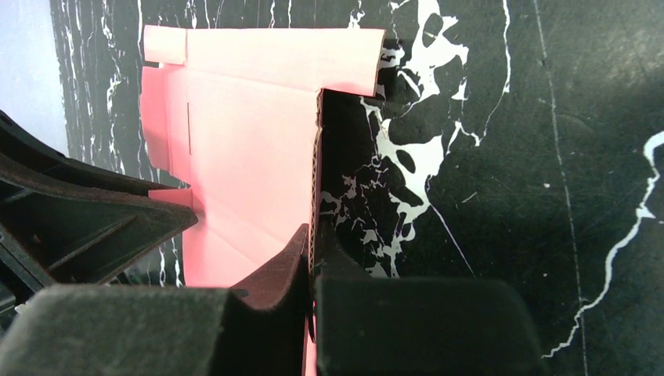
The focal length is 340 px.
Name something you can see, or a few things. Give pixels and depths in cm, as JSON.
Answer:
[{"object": "sheet", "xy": [251, 117], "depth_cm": 17.3}]

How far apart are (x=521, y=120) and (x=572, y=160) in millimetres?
17

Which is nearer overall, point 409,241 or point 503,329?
point 503,329

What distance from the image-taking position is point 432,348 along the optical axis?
0.030 metres

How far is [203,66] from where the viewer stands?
0.644 ft

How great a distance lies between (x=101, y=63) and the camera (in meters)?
0.353

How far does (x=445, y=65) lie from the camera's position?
10.6 centimetres

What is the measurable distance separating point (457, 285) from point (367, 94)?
99 millimetres

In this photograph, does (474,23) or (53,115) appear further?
(53,115)

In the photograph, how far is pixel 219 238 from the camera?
0.219m

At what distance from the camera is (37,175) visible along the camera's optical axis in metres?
0.172

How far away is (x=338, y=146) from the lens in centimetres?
14.2

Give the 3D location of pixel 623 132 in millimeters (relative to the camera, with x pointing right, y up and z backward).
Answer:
(69, 14, -79)

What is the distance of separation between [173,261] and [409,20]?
271 mm

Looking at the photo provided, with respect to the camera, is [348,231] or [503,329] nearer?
[503,329]

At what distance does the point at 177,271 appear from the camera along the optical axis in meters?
0.292

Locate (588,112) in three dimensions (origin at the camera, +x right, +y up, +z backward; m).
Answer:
(0.063, 0.020, -0.083)

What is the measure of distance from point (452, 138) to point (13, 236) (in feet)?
0.679
